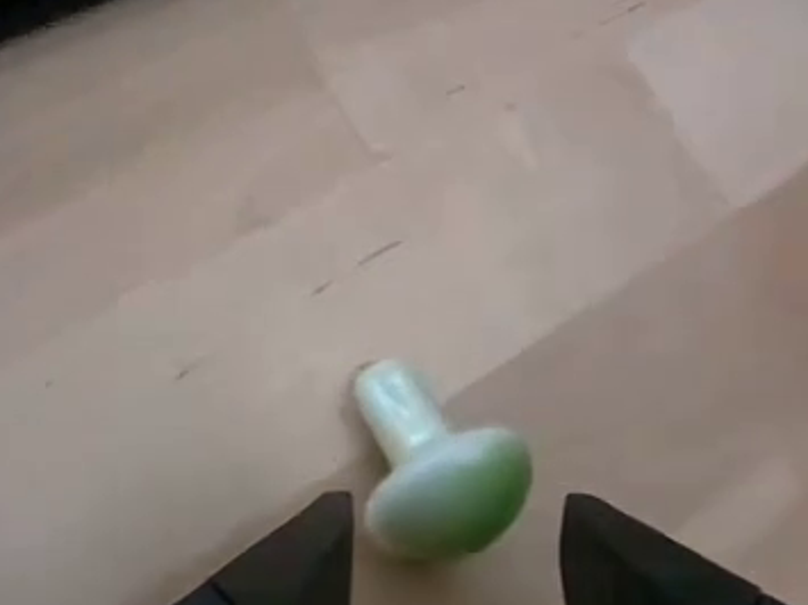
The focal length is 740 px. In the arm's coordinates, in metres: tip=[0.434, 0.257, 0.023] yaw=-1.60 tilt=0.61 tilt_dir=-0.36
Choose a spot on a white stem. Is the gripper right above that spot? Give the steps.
White stem: pixel (399, 408)
Where the gripper would land: (442, 535)
Gap right in the picture ≈ -0.005 m
Gap up in the picture ≈ 0.021 m
Picture right, in the arm's axes = (cos(yaw), sin(yaw)) = (cos(-1.60), sin(-1.60)) = (-0.029, -1.000)
Picture up, in the arm's axes = (-sin(yaw), cos(yaw)) = (1.000, -0.029)
Move = gap right · picture right + gap up · picture up = -0.005 · (-0.029, -1.000) + 0.021 · (1.000, -0.029) = (0.021, 0.004) m
New position = tip + move = (0.434, 0.257) + (0.021, 0.004) = (0.455, 0.261) m
Distance to move = √(0.021² + 0.004²) = 0.021 m
Lined up (within 0.02 m)? 0.021 ≥ 0.02, so no
